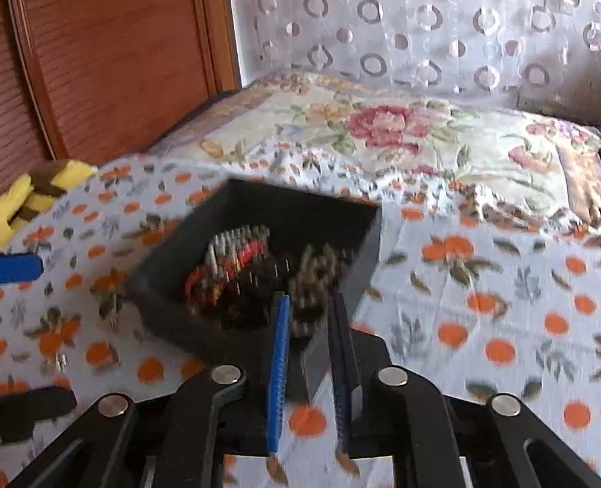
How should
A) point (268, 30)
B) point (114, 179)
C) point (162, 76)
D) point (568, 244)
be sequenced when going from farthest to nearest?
point (268, 30) → point (162, 76) → point (114, 179) → point (568, 244)

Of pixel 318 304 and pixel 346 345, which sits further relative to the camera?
pixel 318 304

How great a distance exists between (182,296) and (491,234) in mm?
256

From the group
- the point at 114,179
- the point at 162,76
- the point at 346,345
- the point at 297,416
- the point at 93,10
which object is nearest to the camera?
the point at 346,345

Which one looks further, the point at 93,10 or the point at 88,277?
the point at 93,10

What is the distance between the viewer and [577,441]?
0.477 ft

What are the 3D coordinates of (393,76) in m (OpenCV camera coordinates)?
(0.528, -0.946, 1.880)

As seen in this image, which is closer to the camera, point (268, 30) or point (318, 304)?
point (318, 304)

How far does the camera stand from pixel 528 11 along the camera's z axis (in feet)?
4.270

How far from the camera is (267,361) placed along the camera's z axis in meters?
0.086

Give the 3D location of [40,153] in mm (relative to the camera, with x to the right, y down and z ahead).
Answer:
(-692, -223, 769)

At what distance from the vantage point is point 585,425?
152 mm

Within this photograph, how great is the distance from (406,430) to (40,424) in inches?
9.88

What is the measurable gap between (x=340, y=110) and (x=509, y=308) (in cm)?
106.5

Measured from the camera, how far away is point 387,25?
5.562ft

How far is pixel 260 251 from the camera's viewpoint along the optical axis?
246 millimetres

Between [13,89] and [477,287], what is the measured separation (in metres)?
1.009

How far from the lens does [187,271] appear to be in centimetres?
26.2

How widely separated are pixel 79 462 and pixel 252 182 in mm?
241

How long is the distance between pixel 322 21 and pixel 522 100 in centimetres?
122.7

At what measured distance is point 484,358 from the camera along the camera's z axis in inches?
8.06

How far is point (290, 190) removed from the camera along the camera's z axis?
0.265 meters

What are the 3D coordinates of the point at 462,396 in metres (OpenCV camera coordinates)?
(0.094, 0.092, 0.188)
